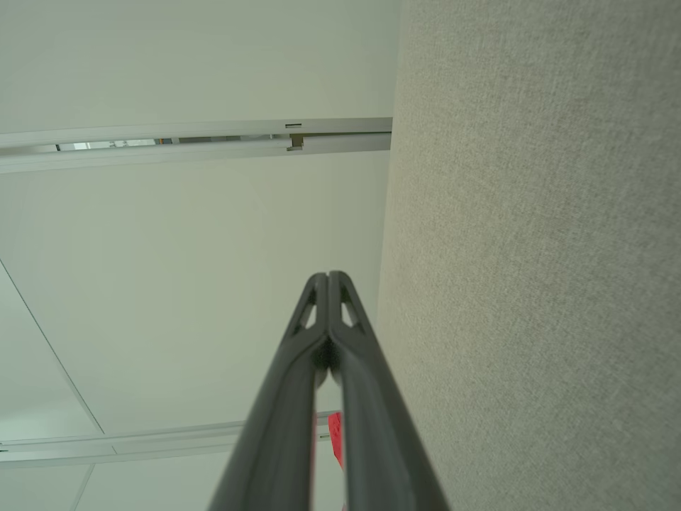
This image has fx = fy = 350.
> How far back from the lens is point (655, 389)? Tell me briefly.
0.140 m, roughly.
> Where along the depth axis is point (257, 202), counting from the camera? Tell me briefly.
It's about 0.845 m away.
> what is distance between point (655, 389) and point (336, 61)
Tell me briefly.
Around 0.728 m, point to point.
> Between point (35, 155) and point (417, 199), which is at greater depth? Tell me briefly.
It would be point (35, 155).
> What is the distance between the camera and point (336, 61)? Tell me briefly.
Roughly 0.703 m from the viewpoint.
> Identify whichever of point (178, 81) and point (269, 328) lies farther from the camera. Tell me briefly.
Point (269, 328) is the farther one.
